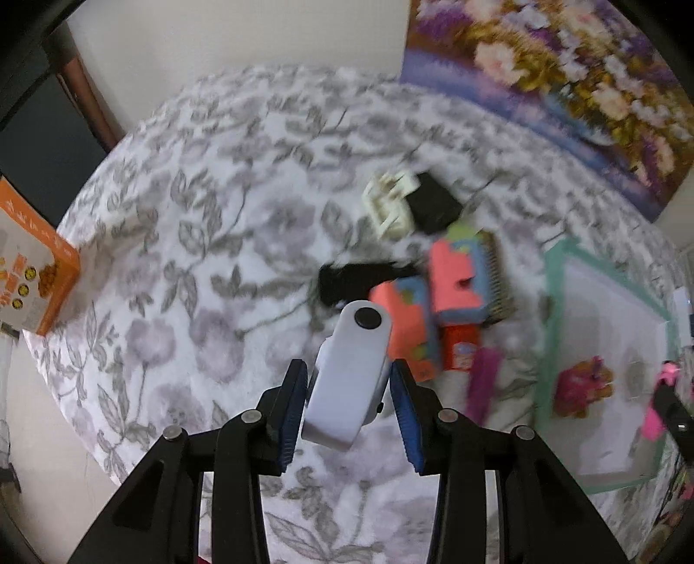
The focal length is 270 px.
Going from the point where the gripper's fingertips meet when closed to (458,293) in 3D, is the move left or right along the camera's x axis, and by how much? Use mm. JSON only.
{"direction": "right", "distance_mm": 76}

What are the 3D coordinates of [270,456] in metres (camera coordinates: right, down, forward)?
(-0.021, 0.045, 0.064)

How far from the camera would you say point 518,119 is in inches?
11.73

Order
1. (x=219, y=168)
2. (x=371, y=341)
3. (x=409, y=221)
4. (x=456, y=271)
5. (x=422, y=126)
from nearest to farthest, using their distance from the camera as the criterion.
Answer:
(x=371, y=341) < (x=456, y=271) < (x=409, y=221) < (x=219, y=168) < (x=422, y=126)

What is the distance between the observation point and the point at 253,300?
20.7cm

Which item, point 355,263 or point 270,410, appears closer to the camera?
point 270,410

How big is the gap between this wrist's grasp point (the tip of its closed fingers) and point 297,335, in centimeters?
7.6

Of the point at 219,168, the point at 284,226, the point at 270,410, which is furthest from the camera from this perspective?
the point at 219,168

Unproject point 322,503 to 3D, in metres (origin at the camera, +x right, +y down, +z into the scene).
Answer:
(-0.017, 0.151, 0.152)

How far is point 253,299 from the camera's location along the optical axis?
0.207m

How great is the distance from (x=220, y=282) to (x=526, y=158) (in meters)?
0.406

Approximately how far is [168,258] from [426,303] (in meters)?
0.243

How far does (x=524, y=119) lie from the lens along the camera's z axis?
29.2cm

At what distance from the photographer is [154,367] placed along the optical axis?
0.187 meters

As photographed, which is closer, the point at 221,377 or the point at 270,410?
the point at 270,410

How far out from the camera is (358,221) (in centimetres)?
23.1

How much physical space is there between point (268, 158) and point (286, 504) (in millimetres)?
336

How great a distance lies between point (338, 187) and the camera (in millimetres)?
245

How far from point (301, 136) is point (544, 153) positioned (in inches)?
14.21

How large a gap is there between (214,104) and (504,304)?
51.6 centimetres

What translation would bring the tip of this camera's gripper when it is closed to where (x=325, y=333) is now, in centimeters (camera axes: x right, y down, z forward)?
(-1.5, -0.8, 6.7)

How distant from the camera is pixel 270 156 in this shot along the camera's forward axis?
26.6 cm

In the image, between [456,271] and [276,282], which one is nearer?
[456,271]

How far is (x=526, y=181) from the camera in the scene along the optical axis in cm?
25.3

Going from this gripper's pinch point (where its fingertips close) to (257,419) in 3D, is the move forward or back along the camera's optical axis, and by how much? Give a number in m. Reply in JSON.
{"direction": "back", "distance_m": 0.056}

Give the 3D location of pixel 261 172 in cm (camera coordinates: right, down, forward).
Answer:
(-9.1, -13.6, 25.6)

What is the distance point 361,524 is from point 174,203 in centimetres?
36.5
